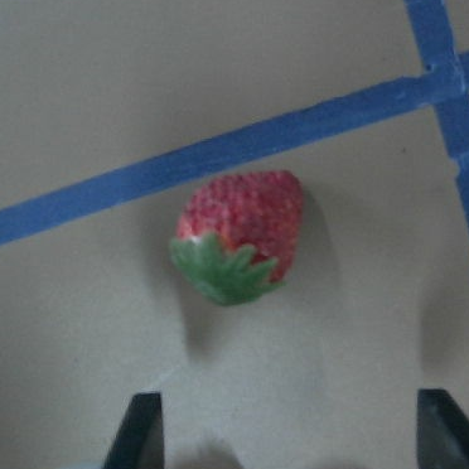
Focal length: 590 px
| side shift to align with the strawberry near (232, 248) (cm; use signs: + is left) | 1.5 |
